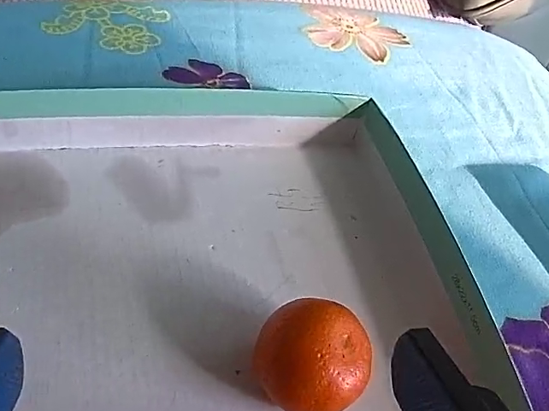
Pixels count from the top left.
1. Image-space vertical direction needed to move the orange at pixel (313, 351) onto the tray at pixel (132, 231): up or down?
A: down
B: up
B
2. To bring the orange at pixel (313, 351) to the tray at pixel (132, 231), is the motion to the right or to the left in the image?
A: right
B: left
B
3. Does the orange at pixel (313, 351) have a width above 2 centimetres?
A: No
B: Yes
B
